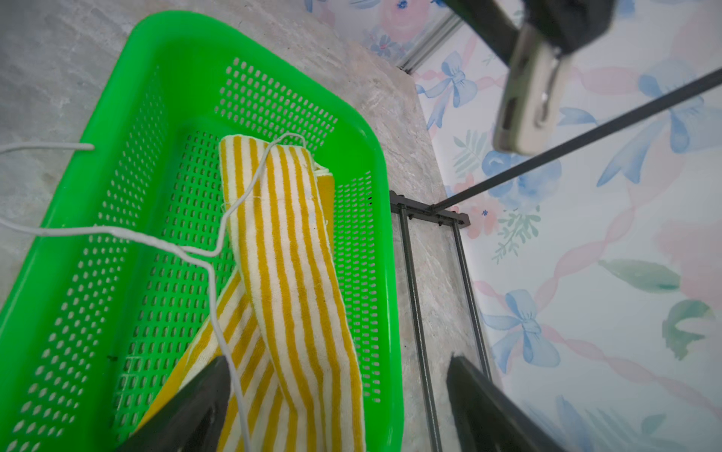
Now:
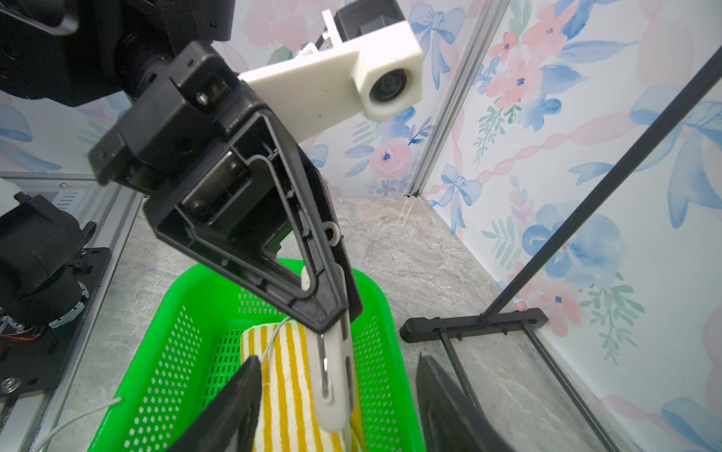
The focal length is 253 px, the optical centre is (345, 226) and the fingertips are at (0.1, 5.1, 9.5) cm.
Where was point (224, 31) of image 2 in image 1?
out of view
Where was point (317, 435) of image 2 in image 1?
[309, 252]
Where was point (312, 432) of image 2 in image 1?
[304, 249]
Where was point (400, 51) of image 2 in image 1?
out of view
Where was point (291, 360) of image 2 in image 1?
[285, 183]
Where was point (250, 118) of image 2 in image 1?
out of view
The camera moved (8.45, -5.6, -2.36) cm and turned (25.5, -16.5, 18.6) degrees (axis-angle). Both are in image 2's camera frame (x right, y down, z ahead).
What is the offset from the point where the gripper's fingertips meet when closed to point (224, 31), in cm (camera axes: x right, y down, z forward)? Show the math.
Same point in image 1: out of view, so can't triangulate
Depth by eye ≈ 14.4 cm
Right of the camera ≈ -6.9 cm
Down from the camera ≈ -10.3 cm
From the fingertips = (right, down, depth) − fingertips = (-6.9, -10.3, 14.4) − (0.1, 5.1, 9.5) = (-7.0, -15.4, 4.9) cm
Would the fingertips close on that exact spot? no
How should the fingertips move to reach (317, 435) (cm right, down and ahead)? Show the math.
Same point in image 1: (309, 252)
Lens distortion: small
With the camera's turn undone = (309, 252) rotated by (-25.5, 16.5, -18.6) degrees = (415, 379)
Parallax in x = 415 − 317 = 98 px
Pixels from centre = 415 − 345 = 70 px
Depth = (focal length × move right − pixels from centre × move ahead) ÷ parallax = (253 × 8.45 − 70 × (-2.36)) ÷ 98 = (2137.85 − (-165.2)) ÷ 98 = 2303.05 ÷ 98 = 23.5 cm
Right of the camera ≈ -2.5 cm
Down from the camera ≈ 18.1 cm
From the fingertips = (right, down, depth) − fingertips = (-2.5, 18.1, 23.5) − (0.1, 5.1, 9.5) = (-2.6, 13.0, 14.0) cm
Would the fingertips close on that exact spot? no
